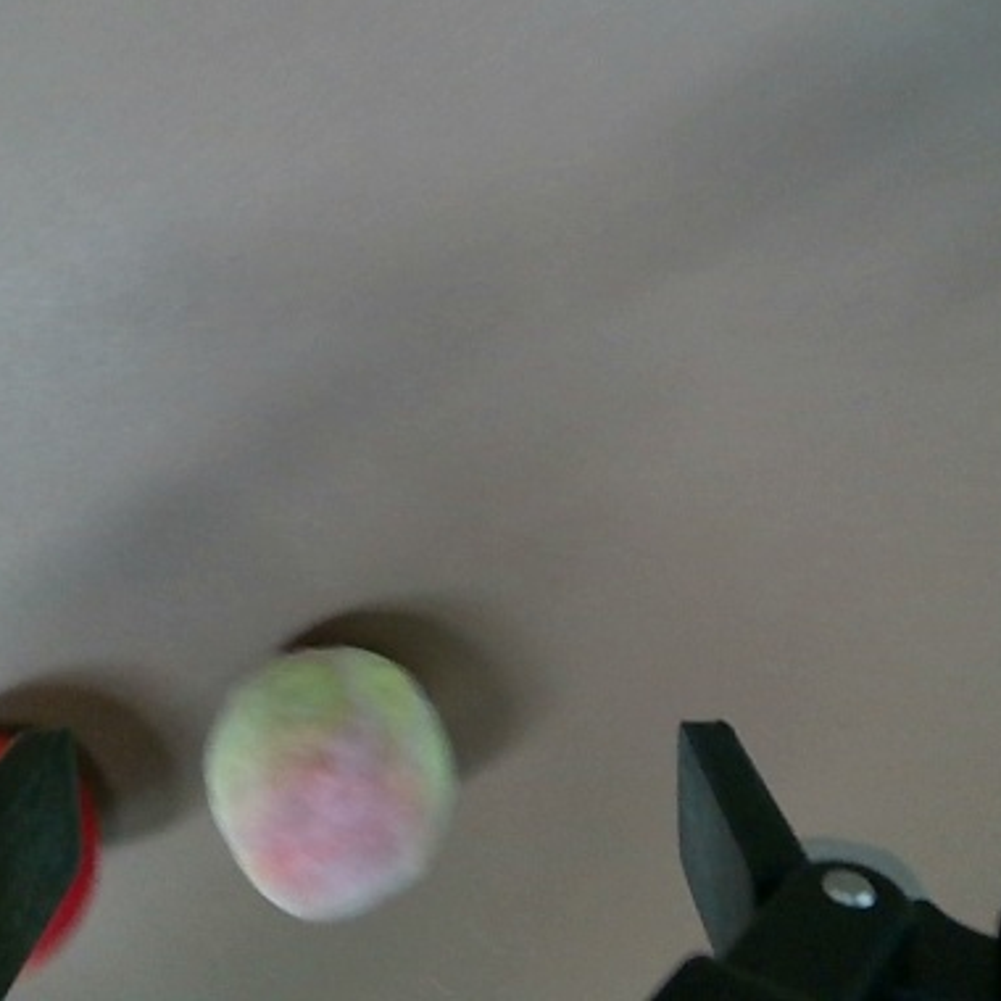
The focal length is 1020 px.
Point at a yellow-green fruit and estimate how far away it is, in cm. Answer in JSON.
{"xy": [330, 775], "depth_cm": 28.6}
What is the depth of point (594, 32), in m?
0.272
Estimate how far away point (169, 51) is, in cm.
28.3
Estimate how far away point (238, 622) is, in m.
0.334
